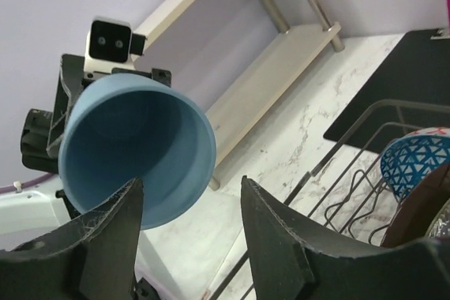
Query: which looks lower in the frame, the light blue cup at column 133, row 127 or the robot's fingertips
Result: The robot's fingertips.
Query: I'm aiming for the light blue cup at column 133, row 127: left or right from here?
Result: Left.
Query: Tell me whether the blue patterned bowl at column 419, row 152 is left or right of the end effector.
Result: Right.
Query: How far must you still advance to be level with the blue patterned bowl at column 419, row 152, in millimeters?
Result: Around 135 mm.
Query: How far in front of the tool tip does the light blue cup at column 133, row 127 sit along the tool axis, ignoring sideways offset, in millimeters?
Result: Around 76 mm.
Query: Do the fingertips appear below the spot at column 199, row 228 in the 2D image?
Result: No.
